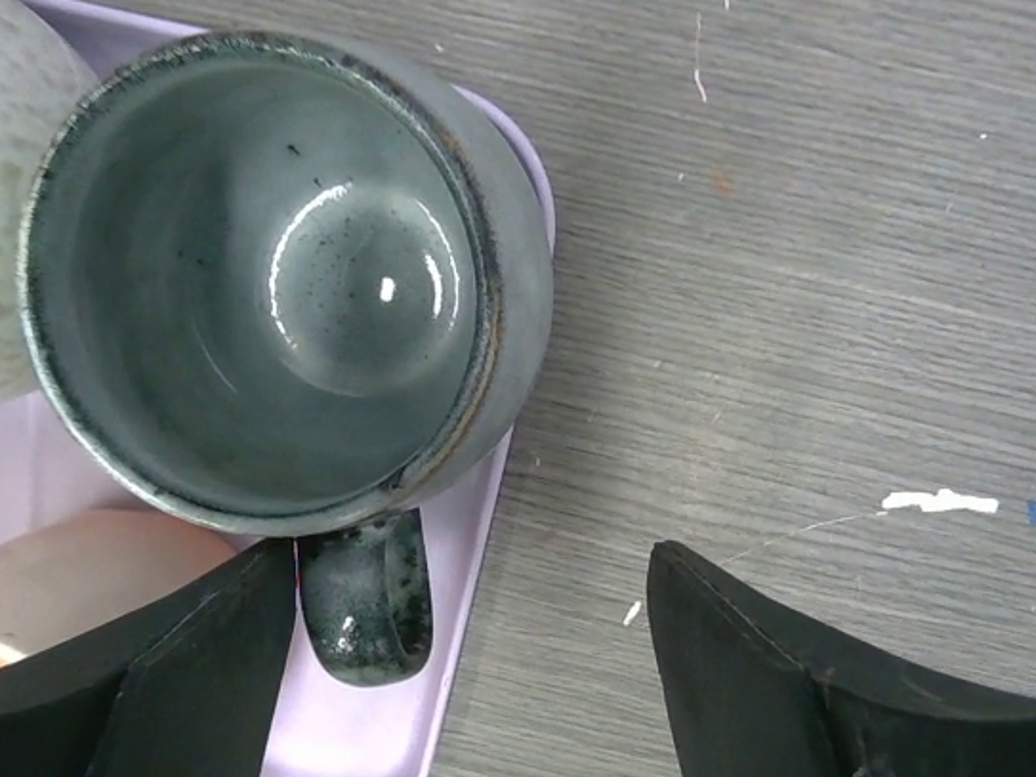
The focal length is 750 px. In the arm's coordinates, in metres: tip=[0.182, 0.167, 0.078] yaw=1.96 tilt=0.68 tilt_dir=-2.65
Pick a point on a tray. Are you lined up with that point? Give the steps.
Tray: pixel (0, 472)
Where the gripper would land if lowered straight down: (489, 489)
Error right in the image: about -0.147 m
Error up in the image: about 0.001 m
Image right, in the arm's axes = (cos(yaw), sin(yaw)) = (cos(1.96), sin(1.96)) = (-0.379, 0.925)
Image up, in the arm's axes = (-sin(yaw), cos(yaw)) = (-0.925, -0.379)
Move = error right * image right + error up * image up = -0.147 * (-0.379, 0.925) + 0.001 * (-0.925, -0.379) = (0.055, -0.136) m
Target = tip + move = (0.182, 0.167) + (0.055, -0.136) = (0.237, 0.031) m
Length of the move = sqrt(0.055^2 + (-0.136)^2) = 0.147 m
Lined up (within 0.02 m)? 0.147 >= 0.02, so no
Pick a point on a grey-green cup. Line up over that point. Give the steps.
Grey-green cup: pixel (289, 281)
Where the gripper would land if lowered straight down: (489, 489)
Error right in the image: about -0.045 m
Error up in the image: about 0.054 m
Image right, in the arm's axes = (cos(yaw), sin(yaw)) = (cos(1.96), sin(1.96)) = (-0.379, 0.925)
Image up, in the arm's axes = (-sin(yaw), cos(yaw)) = (-0.925, -0.379)
Move = error right * image right + error up * image up = -0.045 * (-0.379, 0.925) + 0.054 * (-0.925, -0.379) = (-0.033, -0.062) m
Target = tip + move = (0.182, 0.167) + (-0.033, -0.062) = (0.149, 0.105) m
Length of the move = sqrt((-0.033)^2 + (-0.062)^2) = 0.070 m
Lined up to begin with (within 0.02 m)? 0.070 >= 0.02, so no
